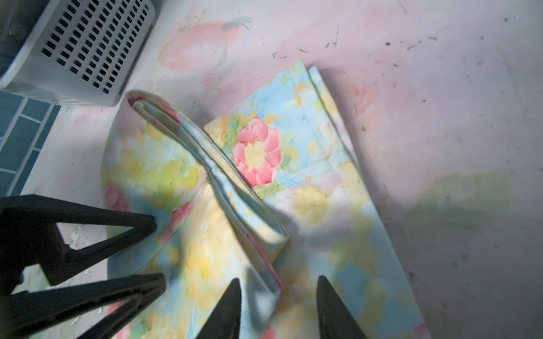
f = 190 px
What's the planar correction from the current tool axis to the cloth near column 264, row 182, in m? Round it. Count left and up as positive. (0.01, 0.02)
I need to line up with the white perforated basket near column 70, row 66. How far sideways, in m? Round it. Use signs: + is left. 0.28
How far into the scene is the white perforated basket near column 70, row 66, counting from the camera, in m? Round it. 0.26
In its own camera frame, must the tool tip rise or drop to point straight at the white perforated basket near column 70, row 66? up
